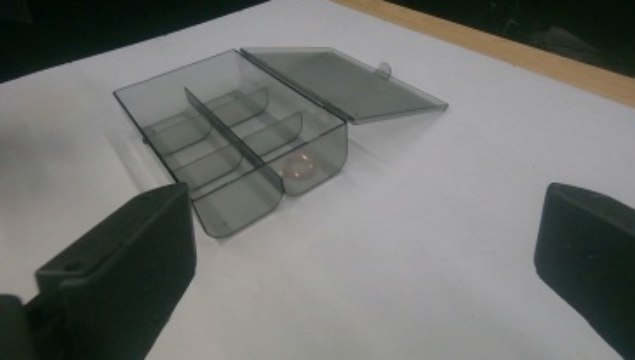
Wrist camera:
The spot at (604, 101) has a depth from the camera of 35 cm.
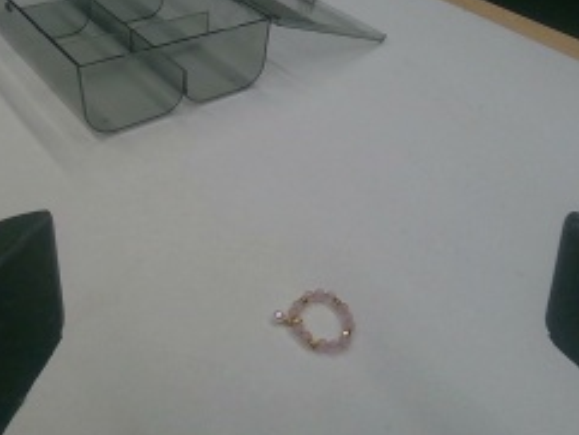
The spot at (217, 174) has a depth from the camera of 27 cm.
